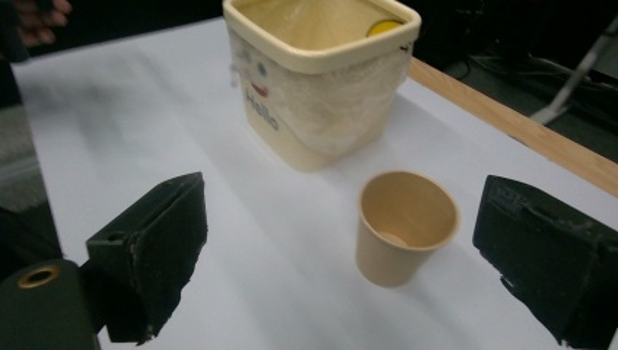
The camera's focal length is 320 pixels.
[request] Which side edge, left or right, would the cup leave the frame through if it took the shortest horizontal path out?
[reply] right
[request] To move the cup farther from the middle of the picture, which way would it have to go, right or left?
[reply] right
